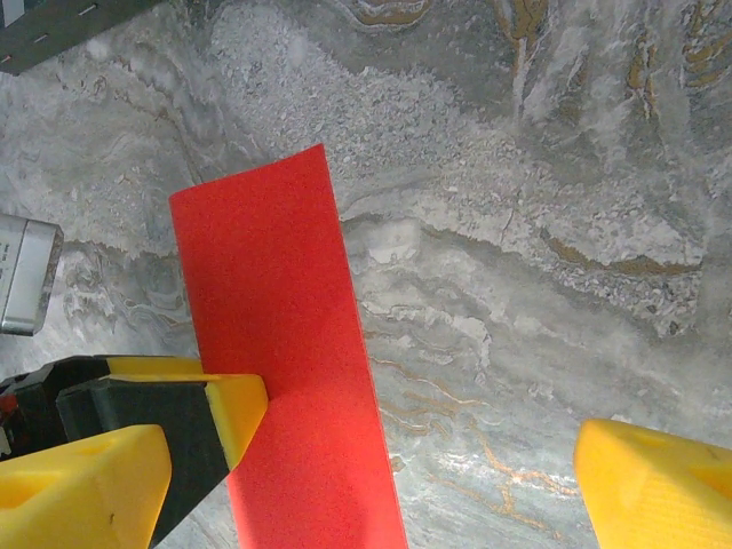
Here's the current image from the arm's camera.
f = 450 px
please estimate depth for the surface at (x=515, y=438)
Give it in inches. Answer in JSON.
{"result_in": 5.7}
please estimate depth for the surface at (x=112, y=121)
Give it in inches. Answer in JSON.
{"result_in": 11.8}
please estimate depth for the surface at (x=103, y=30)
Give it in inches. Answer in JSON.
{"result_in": 11.4}
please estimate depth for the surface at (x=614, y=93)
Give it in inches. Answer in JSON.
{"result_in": 4.6}
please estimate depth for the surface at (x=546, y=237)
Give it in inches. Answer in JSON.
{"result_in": 5.2}
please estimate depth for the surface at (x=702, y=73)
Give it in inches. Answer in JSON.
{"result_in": 4.2}
